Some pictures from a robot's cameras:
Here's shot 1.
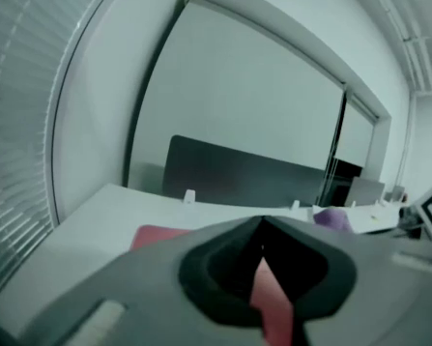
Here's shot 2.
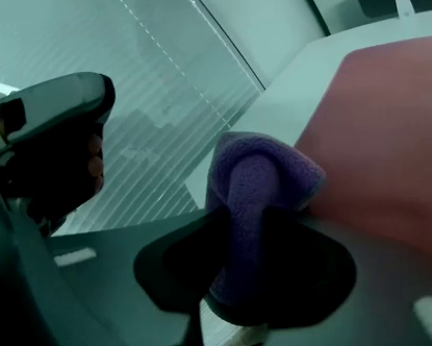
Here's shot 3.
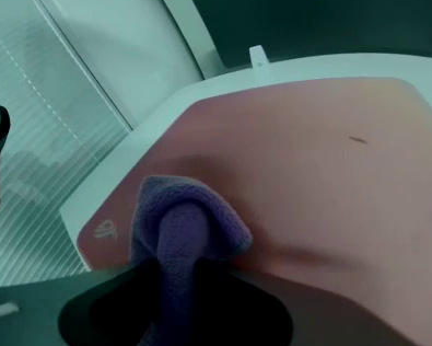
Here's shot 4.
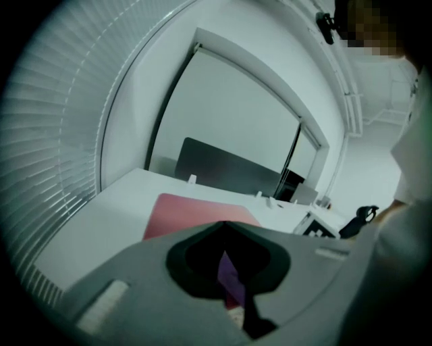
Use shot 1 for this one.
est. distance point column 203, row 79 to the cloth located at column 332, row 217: 745 mm
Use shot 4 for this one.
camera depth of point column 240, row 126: 781 mm
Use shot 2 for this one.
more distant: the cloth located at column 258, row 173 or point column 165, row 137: point column 165, row 137
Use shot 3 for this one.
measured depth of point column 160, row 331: 73 mm
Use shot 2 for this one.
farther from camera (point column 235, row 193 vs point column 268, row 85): point column 268, row 85
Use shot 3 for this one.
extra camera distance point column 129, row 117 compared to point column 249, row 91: 163 mm
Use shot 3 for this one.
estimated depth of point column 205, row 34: 546 mm
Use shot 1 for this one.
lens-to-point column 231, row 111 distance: 709 mm
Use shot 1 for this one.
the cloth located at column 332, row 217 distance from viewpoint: 192 mm
